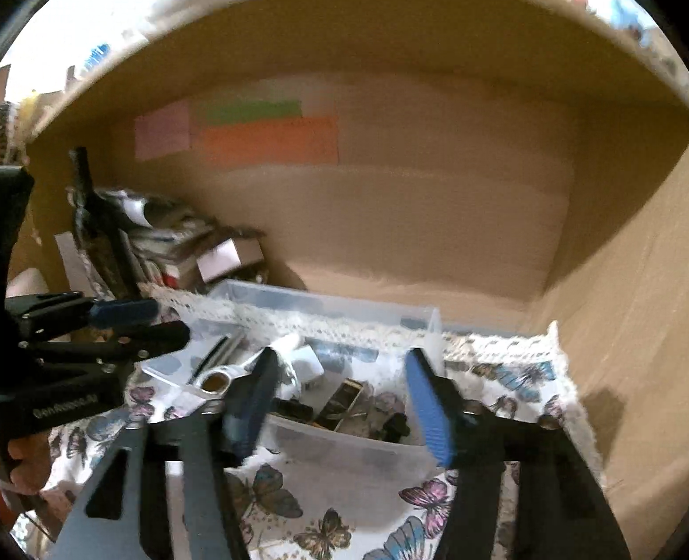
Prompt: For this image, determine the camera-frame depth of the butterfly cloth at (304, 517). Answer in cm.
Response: about 15.3 centimetres

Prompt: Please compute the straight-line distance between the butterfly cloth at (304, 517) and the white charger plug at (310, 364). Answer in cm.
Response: about 14.8 centimetres

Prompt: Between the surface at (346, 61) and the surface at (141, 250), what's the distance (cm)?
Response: about 35.5 centimetres

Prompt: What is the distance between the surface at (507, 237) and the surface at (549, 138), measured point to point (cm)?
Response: about 14.7 centimetres

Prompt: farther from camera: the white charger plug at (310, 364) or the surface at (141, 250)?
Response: the surface at (141, 250)

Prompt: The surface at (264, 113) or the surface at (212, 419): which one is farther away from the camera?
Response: the surface at (264, 113)

